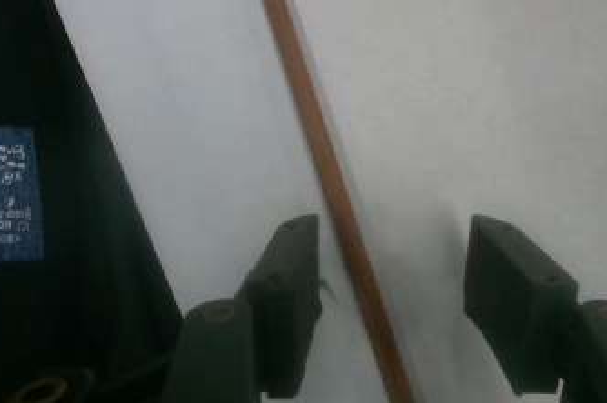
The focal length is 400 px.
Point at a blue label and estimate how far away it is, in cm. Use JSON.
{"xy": [4, 195], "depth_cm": 14.3}
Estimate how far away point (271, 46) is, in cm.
11.8
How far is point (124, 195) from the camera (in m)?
0.165
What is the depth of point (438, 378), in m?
0.120
